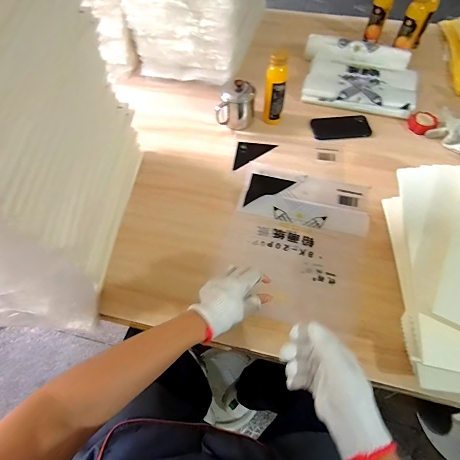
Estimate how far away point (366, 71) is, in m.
0.843
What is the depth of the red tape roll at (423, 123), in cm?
80.4
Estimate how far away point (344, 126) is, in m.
0.803
